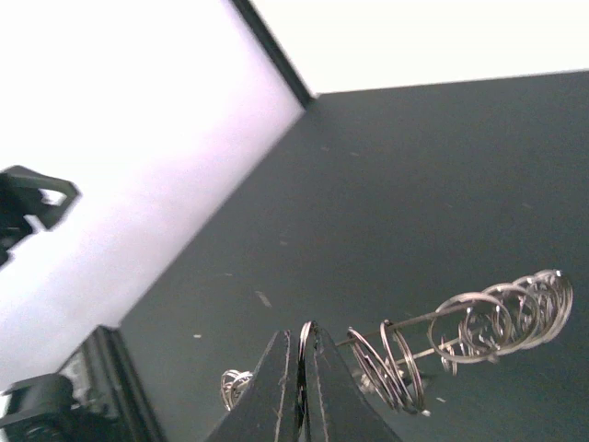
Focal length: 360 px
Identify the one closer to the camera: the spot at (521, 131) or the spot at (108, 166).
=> The spot at (521, 131).
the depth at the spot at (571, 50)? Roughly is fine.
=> Approx. 18 inches.
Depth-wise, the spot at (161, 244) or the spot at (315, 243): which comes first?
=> The spot at (315, 243).
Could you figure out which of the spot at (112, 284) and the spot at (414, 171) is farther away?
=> The spot at (112, 284).
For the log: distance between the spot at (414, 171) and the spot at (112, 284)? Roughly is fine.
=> Approx. 26 inches.
